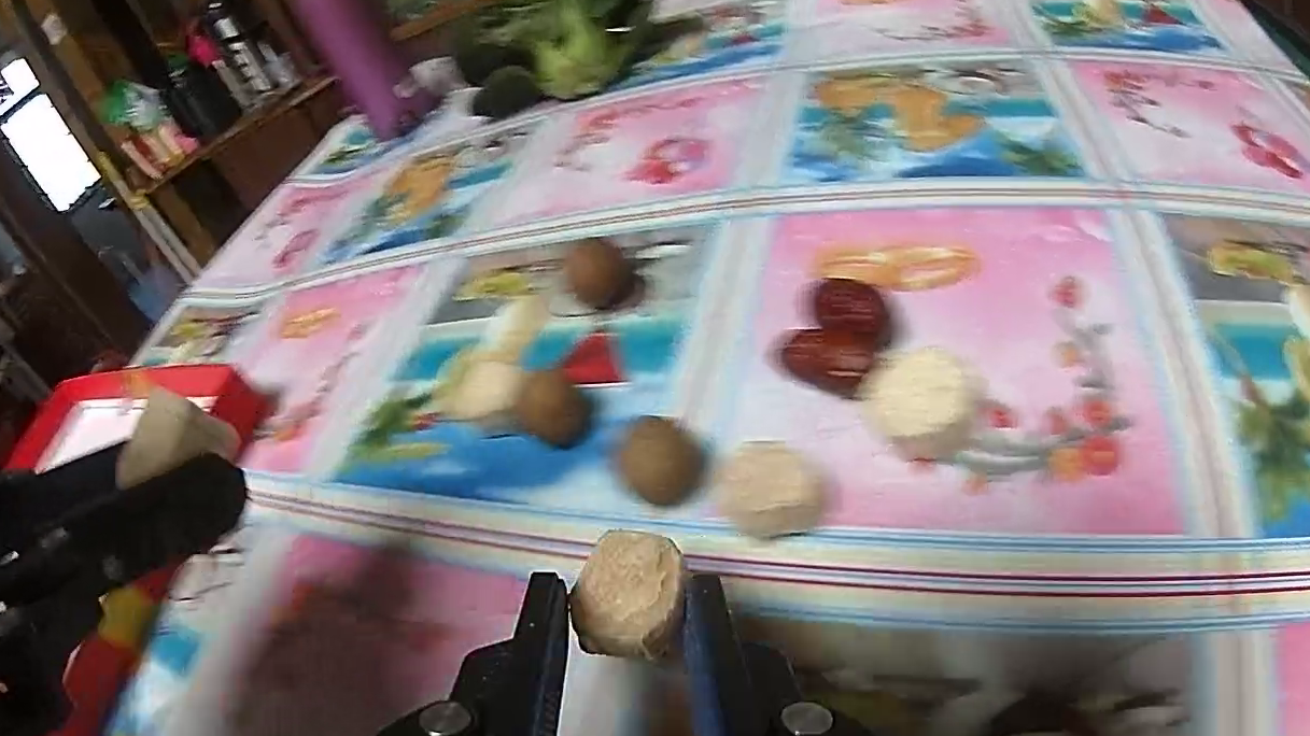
How much is the width of the brown ball at pixel (659, 453)?
(a) 3.4 centimeters (b) 2.2 centimeters
=> b
How much is the width of the pale round chunk at pixel (629, 594)? Use centimetres.
=> 1.9 centimeters
Tell me how far it is between the pale round chunk at pixel (629, 594) and the brown ball at pixel (659, 453).
(a) 10.7 centimeters (b) 5.1 centimeters
=> b
